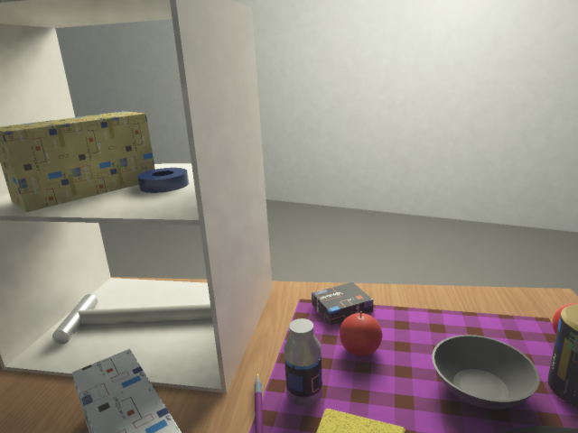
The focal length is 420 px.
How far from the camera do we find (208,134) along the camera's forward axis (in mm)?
489

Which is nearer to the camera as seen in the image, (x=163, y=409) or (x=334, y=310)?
(x=163, y=409)

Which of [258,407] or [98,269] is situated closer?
[258,407]

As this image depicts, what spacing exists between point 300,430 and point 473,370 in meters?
0.26

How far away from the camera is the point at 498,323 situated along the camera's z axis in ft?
2.24

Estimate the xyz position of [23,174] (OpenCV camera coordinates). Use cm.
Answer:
(-33.3, -5.3, 53.2)

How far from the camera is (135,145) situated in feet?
2.06

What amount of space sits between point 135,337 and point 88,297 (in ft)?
0.48

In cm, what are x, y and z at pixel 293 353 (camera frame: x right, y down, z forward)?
(0.5, 16.8, 51.9)

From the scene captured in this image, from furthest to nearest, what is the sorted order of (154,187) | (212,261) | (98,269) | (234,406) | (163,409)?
(98,269) > (154,187) > (234,406) > (212,261) > (163,409)

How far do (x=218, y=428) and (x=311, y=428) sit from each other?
0.372ft

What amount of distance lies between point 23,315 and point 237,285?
354 millimetres

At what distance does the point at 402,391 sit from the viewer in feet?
1.83

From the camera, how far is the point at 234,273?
1.942 ft

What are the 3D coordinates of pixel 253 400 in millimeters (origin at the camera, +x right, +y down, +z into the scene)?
(-47, 242, 556)

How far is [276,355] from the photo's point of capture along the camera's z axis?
0.64 metres

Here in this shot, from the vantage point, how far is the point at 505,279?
2.35 m

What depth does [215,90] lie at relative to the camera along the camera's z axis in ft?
1.67

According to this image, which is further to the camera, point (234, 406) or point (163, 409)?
point (234, 406)

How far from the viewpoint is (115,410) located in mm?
451

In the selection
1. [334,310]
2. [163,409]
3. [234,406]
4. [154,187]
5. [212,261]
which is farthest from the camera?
[334,310]

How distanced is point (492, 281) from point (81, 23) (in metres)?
2.30

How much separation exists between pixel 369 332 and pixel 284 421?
0.556ft
